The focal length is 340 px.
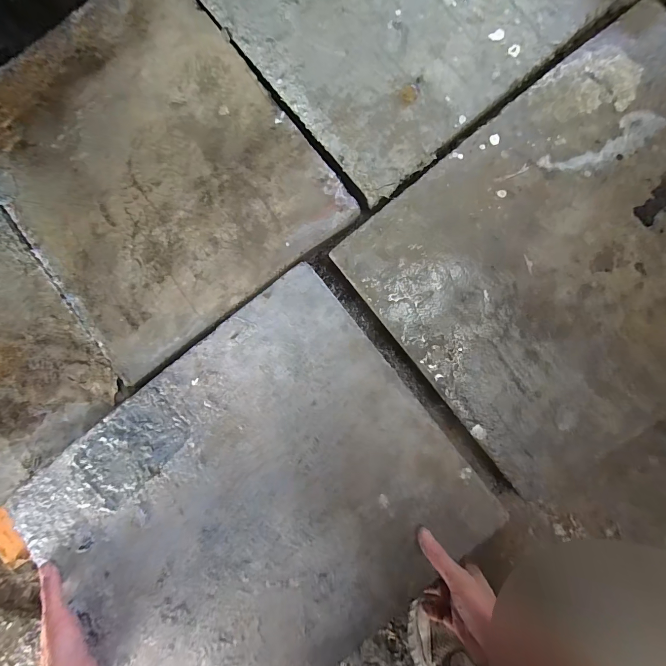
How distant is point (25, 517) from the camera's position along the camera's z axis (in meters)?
0.406

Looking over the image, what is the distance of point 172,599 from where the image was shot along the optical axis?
39.6 cm

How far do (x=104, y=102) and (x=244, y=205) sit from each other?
25.0 cm

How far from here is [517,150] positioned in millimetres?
418

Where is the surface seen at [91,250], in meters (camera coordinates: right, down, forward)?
(-0.328, -0.112, 0.437)

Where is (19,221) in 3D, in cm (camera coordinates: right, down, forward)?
(-43.4, -15.4, 43.9)

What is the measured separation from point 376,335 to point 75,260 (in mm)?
427

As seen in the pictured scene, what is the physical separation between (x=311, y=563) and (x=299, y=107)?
56.9 centimetres

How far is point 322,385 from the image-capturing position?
0.420 m

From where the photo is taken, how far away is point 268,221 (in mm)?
436

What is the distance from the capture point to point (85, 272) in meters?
0.439

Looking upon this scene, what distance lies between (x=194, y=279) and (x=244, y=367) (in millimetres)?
138

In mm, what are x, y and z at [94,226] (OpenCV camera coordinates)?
(-322, -145, 435)

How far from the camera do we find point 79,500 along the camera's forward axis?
0.406m

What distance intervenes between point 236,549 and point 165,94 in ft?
1.948

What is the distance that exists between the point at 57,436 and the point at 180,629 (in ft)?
0.923

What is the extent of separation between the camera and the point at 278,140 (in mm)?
435

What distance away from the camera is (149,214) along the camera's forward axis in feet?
1.434
